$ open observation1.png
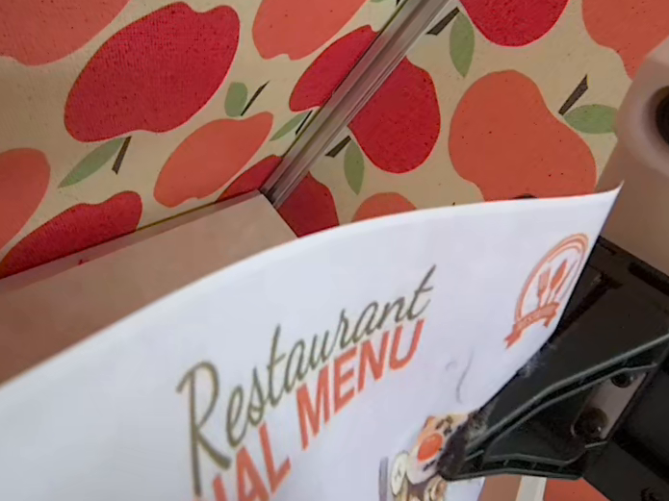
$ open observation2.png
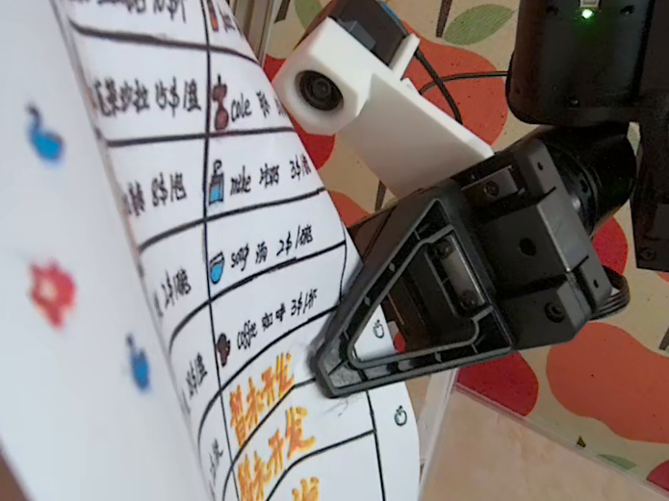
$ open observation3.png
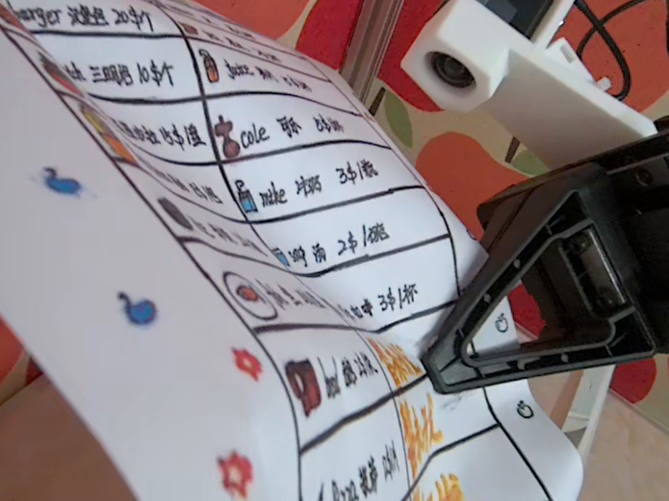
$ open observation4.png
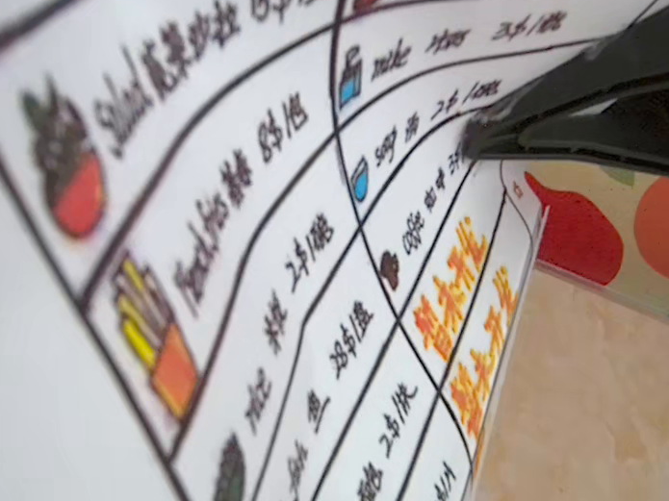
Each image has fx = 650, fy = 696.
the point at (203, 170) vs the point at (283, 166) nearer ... the point at (203, 170)
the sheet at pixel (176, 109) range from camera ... 7.6 centimeters
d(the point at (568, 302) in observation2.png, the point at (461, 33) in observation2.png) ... 48.8 centimeters
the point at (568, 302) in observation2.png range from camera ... 22.6 centimeters
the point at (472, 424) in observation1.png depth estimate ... 16.8 centimeters
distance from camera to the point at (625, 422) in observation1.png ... 19.2 centimeters
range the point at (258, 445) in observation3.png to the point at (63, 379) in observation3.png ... 2.7 centimeters
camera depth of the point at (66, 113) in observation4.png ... 6.0 centimeters
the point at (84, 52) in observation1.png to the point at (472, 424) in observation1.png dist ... 37.3 centimeters
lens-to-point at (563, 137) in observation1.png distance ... 77.6 centimeters
